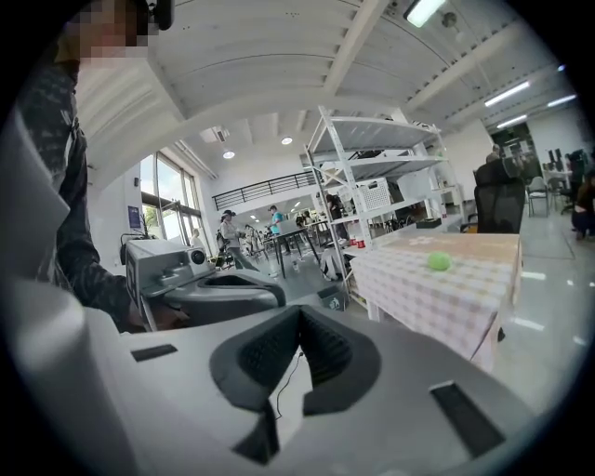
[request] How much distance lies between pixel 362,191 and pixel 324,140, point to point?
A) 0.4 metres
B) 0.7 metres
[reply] B
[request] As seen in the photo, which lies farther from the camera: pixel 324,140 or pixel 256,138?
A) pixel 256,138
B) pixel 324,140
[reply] A
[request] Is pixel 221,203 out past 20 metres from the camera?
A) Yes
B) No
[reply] B
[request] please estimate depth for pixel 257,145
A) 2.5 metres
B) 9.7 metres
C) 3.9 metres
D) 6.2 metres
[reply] D
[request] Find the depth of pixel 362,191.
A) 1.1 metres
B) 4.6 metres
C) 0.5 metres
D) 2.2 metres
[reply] A
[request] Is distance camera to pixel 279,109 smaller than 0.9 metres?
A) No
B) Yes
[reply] A
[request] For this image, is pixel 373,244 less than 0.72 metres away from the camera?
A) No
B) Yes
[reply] A
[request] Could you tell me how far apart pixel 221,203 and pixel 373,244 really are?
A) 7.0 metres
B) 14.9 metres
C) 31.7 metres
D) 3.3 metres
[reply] A
